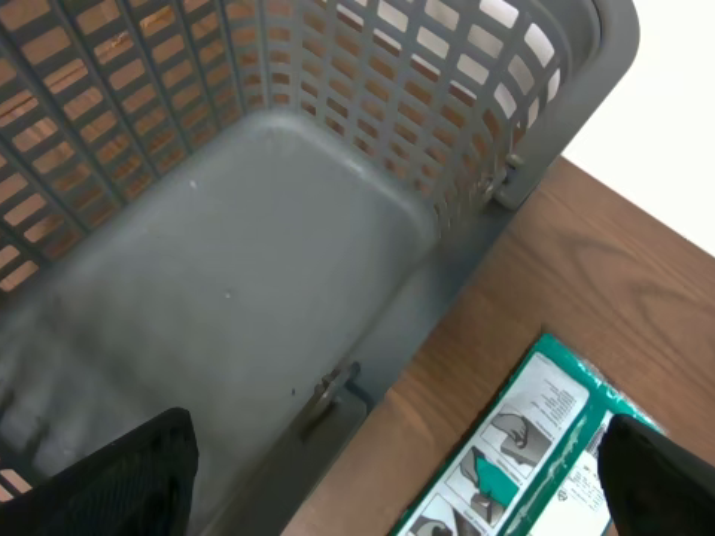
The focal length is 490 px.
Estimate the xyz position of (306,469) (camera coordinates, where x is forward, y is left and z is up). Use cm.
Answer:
(15.8, 1.6, -6.5)

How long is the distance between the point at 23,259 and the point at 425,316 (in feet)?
1.16

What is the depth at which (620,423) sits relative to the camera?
0.275 ft

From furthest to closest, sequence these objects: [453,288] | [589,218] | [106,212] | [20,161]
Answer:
1. [589,218]
2. [106,212]
3. [20,161]
4. [453,288]

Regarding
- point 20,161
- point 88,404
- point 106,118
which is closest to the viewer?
point 20,161

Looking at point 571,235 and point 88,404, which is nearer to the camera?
point 88,404

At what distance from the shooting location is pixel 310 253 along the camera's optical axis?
46.1cm

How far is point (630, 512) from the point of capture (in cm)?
8.0

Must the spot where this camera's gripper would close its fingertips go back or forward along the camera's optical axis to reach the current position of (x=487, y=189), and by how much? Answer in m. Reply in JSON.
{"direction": "forward", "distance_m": 0.116}

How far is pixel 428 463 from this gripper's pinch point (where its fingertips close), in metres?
0.33

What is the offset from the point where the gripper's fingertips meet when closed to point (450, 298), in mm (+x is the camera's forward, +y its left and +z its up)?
(90, -28, 22)

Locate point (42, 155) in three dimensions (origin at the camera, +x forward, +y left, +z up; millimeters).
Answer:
(342, 210, 75)

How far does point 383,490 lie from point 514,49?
0.34 meters

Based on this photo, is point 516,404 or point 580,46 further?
point 516,404

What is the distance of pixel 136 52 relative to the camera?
1.147ft

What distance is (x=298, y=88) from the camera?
0.48 meters

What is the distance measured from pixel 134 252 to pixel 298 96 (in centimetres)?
21.3

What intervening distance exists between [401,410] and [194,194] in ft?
0.92

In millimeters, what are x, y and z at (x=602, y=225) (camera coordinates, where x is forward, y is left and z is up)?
(510, -271, 47)

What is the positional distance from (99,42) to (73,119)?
0.181ft

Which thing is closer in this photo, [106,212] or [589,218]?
[106,212]

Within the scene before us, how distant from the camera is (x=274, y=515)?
153 mm

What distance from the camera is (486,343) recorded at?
1.457ft

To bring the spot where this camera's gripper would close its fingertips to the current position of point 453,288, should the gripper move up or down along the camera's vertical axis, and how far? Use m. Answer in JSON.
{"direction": "up", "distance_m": 0.026}

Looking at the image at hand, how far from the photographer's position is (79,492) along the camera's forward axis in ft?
0.22

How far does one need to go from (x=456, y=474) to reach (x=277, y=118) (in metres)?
0.38

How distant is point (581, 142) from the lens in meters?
0.52
